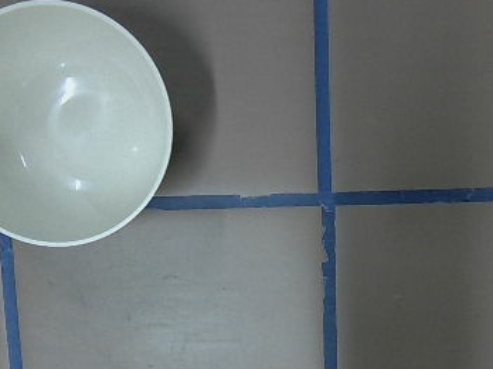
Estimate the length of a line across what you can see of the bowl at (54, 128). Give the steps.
Actual span ≈ 15.1 cm
Opposite edges: (51, 0), (51, 246)
Apparent span = 246 − 0 = 246 px
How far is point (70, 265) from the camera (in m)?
0.488
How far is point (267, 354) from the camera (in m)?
0.494
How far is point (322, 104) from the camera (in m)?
0.466
